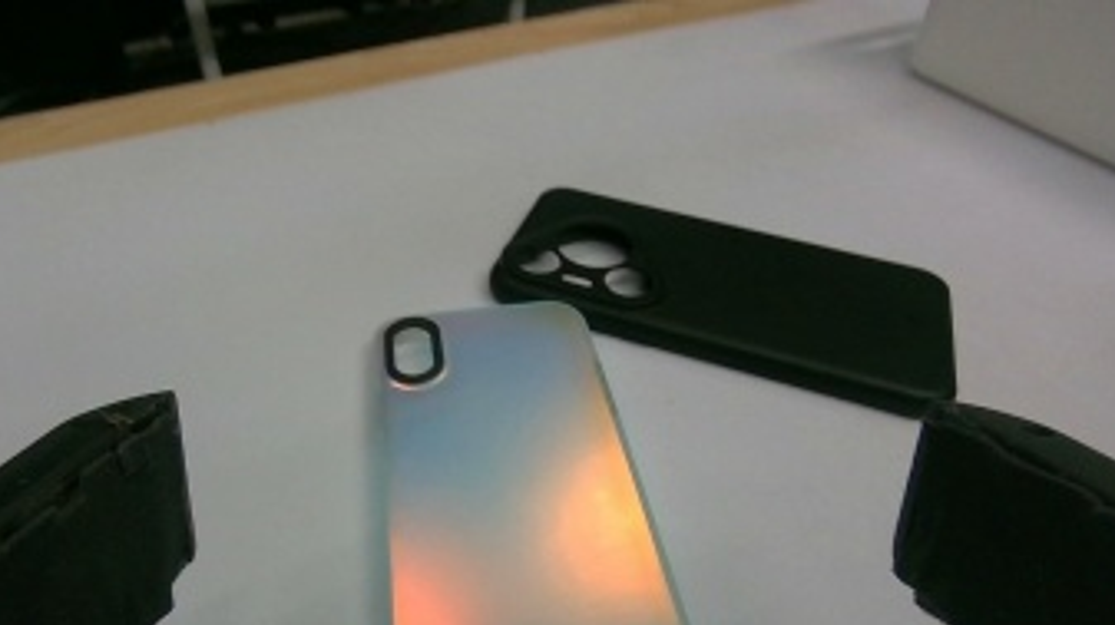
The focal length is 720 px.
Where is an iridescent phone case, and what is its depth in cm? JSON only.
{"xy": [521, 530], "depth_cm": 20.5}
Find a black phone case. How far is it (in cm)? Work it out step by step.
Pixel: (752, 299)
Endpoints: (514, 236), (952, 353)
Apparent size = √((952 - 514)² + (353 - 236)²) = 453 px
True size ≈ 16.1 cm
Distance = focal length × true size / apparent size = 720 × 16.1 / 453 = 25.6 cm
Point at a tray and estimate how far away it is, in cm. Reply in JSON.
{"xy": [1067, 81], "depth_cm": 35.0}
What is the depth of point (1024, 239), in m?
0.31
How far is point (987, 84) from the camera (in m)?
0.38
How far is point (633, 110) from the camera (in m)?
0.39
